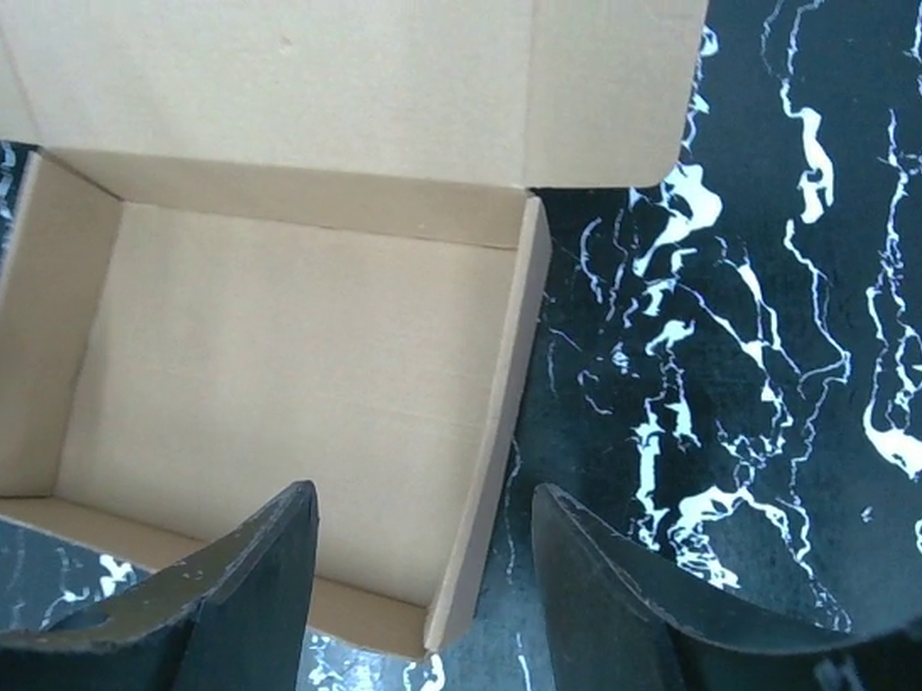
**Question:** The lid at x=482, y=92 remains still. In the picture, must the made-up cardboard box at x=272, y=282 travel down or up to get to it?
**Answer:** up

**Question:** To reach the lid at x=482, y=92, does the made-up cardboard box at x=272, y=282 need to go left or right, judging by the image?
**Answer:** right

**Question:** The made-up cardboard box at x=272, y=282 doesn't move, so does the lid at x=482, y=92 have to travel farther from the camera or closer to the camera to get to it?
**Answer:** farther

